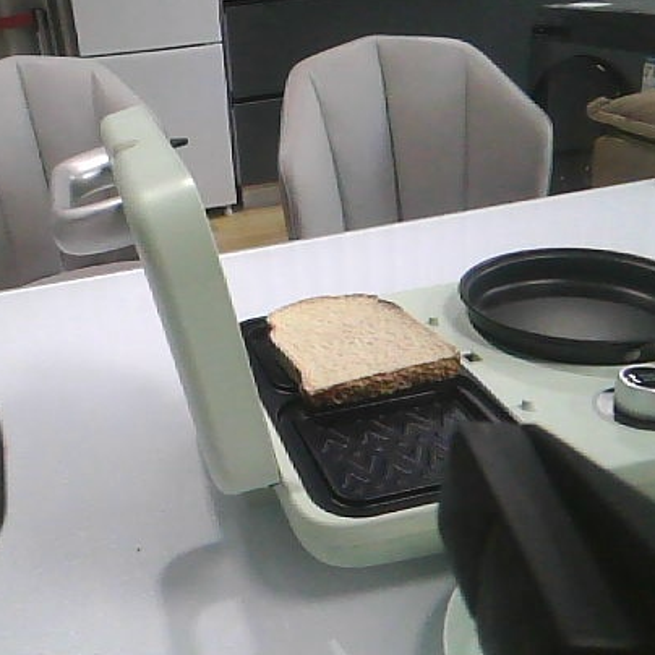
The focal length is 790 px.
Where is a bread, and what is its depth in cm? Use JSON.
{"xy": [351, 349], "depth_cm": 53.7}
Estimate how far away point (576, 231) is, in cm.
89.8
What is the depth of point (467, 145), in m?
1.412
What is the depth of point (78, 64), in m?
1.725
